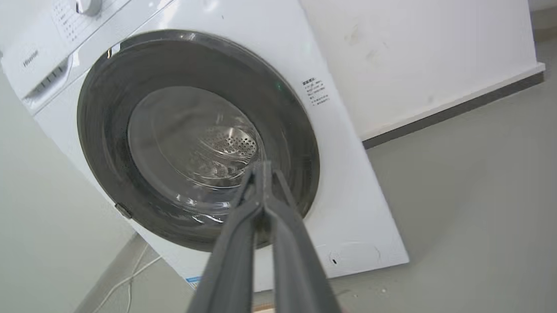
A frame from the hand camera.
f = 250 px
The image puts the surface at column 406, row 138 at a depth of 1.044 m.
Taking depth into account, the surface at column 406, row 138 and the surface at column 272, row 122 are 0.822 m apart.
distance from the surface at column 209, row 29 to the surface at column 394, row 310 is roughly 0.675 m
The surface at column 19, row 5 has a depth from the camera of 0.872 m.
